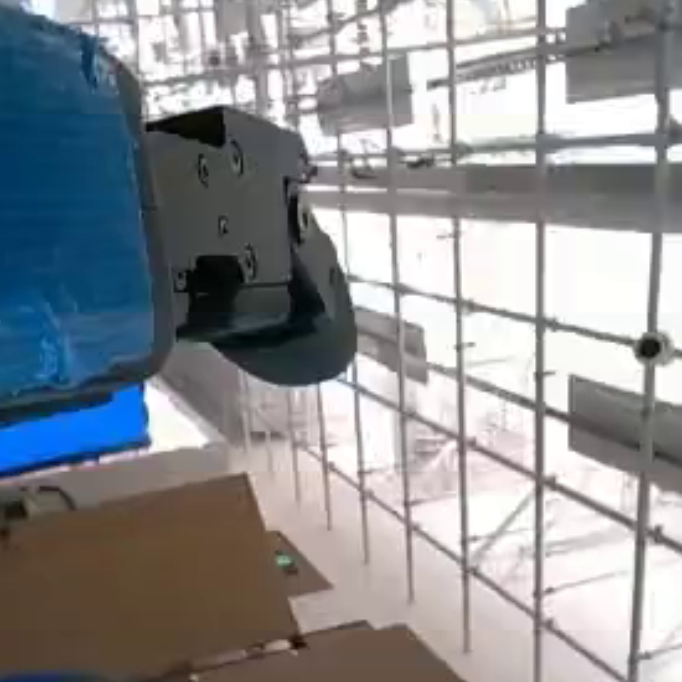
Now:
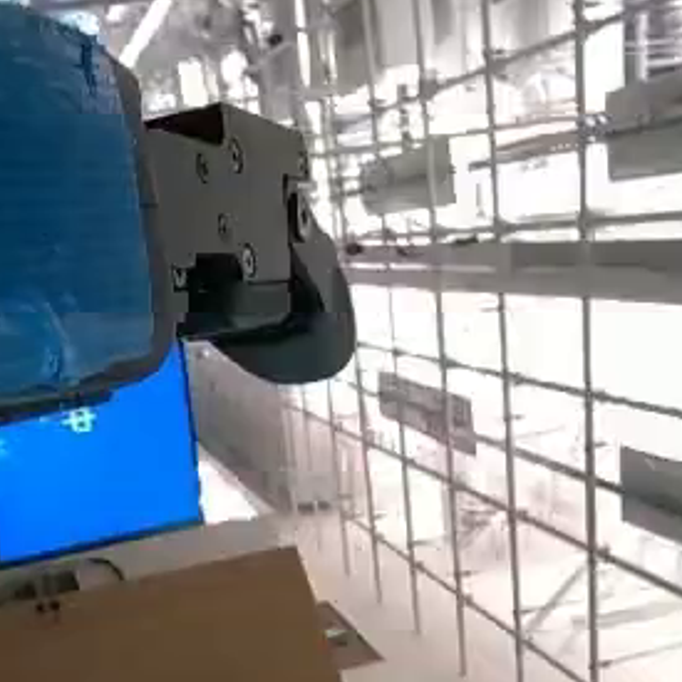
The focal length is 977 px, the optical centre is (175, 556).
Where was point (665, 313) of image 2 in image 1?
[619, 239]
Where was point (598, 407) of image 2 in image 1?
[550, 335]
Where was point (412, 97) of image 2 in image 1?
[371, 11]
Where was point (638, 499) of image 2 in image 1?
[585, 429]
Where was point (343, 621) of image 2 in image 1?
[293, 549]
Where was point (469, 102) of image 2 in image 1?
[429, 17]
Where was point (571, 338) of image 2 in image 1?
[525, 264]
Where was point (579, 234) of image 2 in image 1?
[535, 157]
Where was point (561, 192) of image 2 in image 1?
[519, 112]
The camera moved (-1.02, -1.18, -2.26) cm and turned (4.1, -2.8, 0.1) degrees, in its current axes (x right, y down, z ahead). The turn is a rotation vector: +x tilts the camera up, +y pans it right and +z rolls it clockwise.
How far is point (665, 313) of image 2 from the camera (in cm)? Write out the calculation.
Same point in image 1: (619, 239)
Lens distortion: small
With the camera's turn undone = (619, 239) rotated by (-4.1, 2.8, -0.1) degrees = (668, 307)
Parallax in y = 307 - 313 = -6 px, too small to triangulate
Depth by eye ~ 286.1 cm
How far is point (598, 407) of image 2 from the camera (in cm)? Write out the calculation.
Same point in image 1: (550, 335)
Lens distortion: small
With the camera's turn undone = (550, 335) rotated by (-4.1, 2.8, -0.1) degrees = (600, 403)
Parallax in y = 403 - 407 = -4 px, too small to triangulate
Depth by eye ~ 324.6 cm
